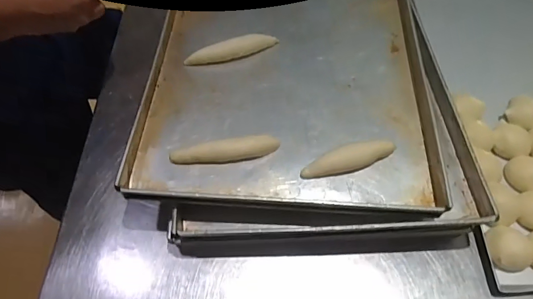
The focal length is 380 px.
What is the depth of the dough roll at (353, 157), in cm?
48.0
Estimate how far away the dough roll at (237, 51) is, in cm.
57.8
